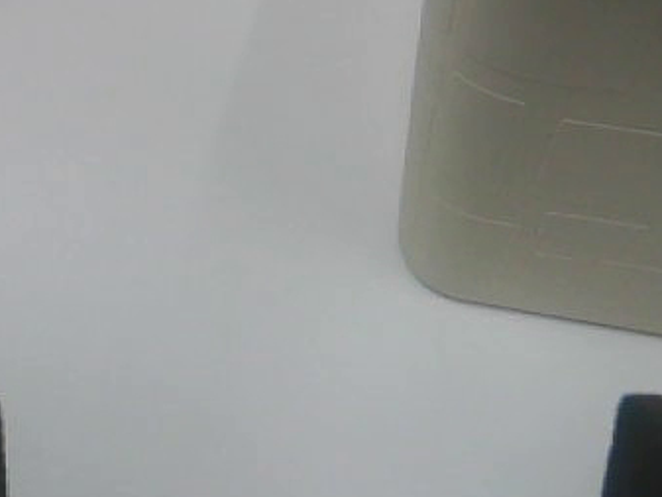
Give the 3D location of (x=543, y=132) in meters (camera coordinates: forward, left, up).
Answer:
(0.333, -0.072, 0.039)

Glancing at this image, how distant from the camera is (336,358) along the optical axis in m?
0.417

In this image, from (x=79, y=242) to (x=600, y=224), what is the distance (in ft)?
0.742

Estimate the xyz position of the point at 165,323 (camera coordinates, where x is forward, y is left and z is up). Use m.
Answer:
(0.421, 0.071, -0.032)

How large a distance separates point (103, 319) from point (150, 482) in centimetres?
7.7

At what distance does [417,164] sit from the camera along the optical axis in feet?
1.273

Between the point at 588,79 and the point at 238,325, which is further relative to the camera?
the point at 238,325

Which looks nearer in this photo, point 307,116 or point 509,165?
point 509,165

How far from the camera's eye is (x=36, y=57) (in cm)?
50.7

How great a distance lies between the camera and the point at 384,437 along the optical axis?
15.67 inches

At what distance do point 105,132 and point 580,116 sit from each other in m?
0.249

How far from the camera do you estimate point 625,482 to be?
11.6 centimetres

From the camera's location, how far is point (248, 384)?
40.8 centimetres

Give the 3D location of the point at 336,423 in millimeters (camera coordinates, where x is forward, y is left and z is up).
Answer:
(400, -2, -70)

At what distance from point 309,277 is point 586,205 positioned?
5.22 inches

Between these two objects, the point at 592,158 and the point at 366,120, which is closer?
the point at 592,158

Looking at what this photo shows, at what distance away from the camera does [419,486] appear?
38.7 centimetres

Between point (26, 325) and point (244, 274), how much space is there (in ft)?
0.314

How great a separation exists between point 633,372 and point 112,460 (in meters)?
0.219

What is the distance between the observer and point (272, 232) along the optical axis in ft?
1.489

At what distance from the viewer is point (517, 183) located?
35.8 centimetres
